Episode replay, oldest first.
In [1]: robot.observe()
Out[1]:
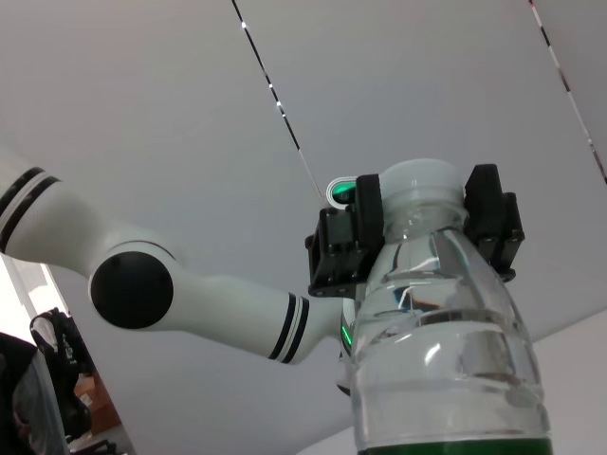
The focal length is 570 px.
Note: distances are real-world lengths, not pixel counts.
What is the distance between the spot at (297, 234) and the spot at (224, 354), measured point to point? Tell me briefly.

That's roughly 20.9 centimetres.

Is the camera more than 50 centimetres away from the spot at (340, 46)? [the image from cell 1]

Yes.

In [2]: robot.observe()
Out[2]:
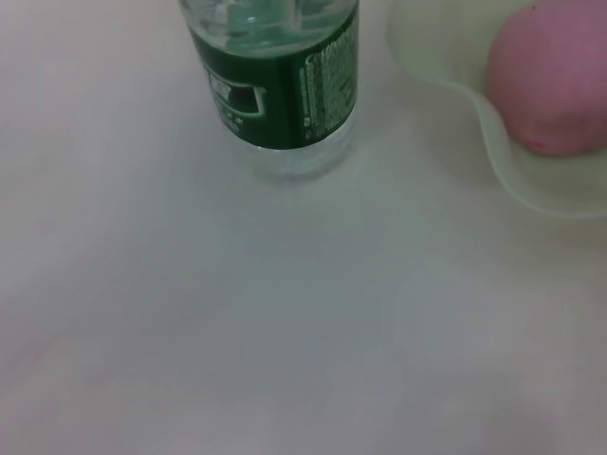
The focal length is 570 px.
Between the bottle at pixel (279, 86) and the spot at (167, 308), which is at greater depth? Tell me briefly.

The spot at (167, 308) lies farther out.

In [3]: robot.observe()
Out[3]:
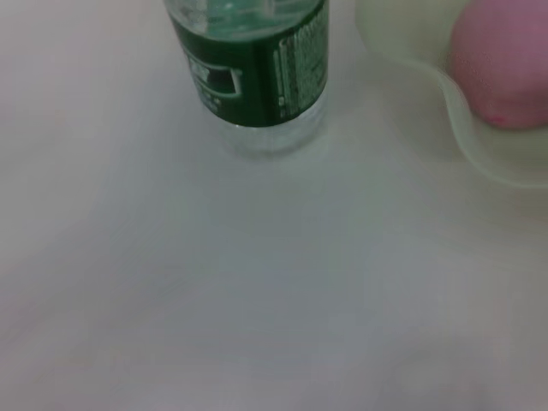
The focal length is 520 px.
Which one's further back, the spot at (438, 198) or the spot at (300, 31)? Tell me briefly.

The spot at (438, 198) is further away.

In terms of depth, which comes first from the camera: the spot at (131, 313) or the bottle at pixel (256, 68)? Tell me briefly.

The bottle at pixel (256, 68) is closest.

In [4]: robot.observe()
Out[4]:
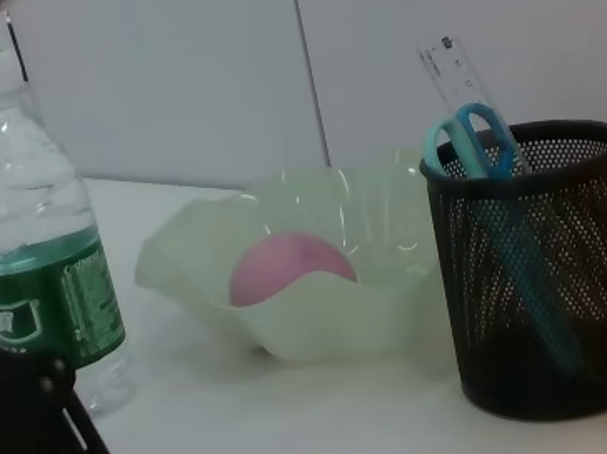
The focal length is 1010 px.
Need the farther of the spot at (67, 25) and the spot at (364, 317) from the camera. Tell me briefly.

Looks like the spot at (67, 25).

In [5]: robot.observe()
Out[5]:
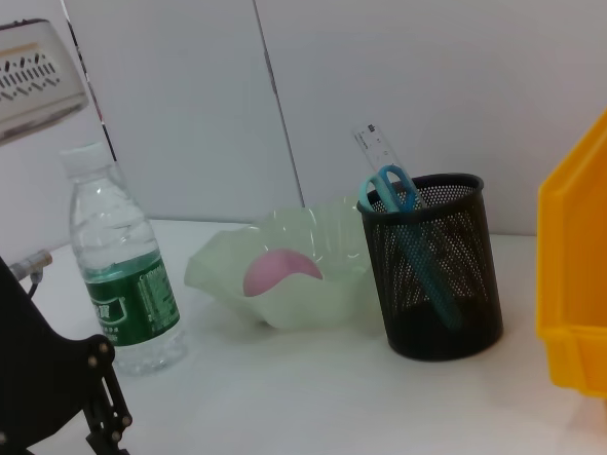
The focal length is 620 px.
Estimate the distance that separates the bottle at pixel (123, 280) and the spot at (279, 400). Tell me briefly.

roughly 14.8 centimetres

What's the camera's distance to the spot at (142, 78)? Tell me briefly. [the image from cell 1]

About 83.4 centimetres from the camera.

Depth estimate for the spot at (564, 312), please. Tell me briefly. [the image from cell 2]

Close to 22.6 centimetres.

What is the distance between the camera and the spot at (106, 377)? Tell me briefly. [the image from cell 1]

Close to 84.8 centimetres.

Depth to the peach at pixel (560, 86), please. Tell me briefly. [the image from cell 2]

Approximately 21.8 centimetres.

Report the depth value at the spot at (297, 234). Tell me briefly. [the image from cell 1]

Roughly 84.9 centimetres.

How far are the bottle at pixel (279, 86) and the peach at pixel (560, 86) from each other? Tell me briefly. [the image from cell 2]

About 10.6 centimetres.

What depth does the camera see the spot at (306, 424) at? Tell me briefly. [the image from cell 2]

The depth is 21.5 centimetres.

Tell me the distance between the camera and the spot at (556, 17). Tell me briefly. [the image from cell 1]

Its depth is about 80.9 centimetres.

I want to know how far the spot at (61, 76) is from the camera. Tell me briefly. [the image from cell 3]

27.9 centimetres, roughly.

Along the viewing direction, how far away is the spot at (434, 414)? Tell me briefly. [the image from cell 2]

I'd estimate 21.4 centimetres.

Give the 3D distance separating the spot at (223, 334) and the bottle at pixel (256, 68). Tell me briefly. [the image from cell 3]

Roughly 10.9 centimetres in a straight line.

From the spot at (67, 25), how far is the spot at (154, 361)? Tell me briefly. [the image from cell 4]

48.2 centimetres or so.

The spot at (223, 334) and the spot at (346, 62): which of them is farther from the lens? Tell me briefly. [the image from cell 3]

My answer is the spot at (346, 62).

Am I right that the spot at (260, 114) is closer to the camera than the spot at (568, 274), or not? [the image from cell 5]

No.

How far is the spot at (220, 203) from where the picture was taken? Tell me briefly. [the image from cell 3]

That's 24.2 centimetres.

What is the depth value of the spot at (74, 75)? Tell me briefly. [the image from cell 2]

Its depth is about 29.0 centimetres.

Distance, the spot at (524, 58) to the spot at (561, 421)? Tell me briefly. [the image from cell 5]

Estimated: 31.6 centimetres.

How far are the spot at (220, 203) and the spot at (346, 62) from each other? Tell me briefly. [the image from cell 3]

Straight line: 9.9 centimetres.

